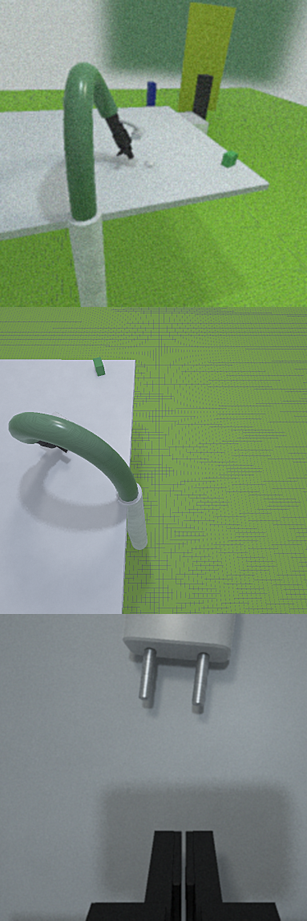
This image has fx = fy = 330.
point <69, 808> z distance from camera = 5.2 inches
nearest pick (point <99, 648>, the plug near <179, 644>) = the plug near <179, 644>
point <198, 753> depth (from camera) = 4.8 inches
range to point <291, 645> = 4.6 inches
